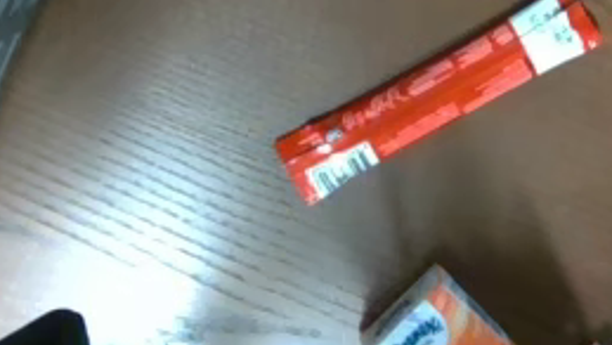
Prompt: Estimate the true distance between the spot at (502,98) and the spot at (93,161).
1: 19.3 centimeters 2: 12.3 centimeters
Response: 1

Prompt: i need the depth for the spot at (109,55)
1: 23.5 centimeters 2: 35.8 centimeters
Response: 2

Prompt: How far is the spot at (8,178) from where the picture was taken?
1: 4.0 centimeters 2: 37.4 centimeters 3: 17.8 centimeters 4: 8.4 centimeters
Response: 2

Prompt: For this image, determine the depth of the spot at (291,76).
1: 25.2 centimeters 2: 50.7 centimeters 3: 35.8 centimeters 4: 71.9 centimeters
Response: 3

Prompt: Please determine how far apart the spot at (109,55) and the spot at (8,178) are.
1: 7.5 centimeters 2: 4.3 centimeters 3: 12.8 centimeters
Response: 1

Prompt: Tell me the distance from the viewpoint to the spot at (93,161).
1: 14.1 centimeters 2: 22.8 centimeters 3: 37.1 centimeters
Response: 3

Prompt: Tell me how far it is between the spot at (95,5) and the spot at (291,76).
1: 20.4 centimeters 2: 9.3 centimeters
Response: 2

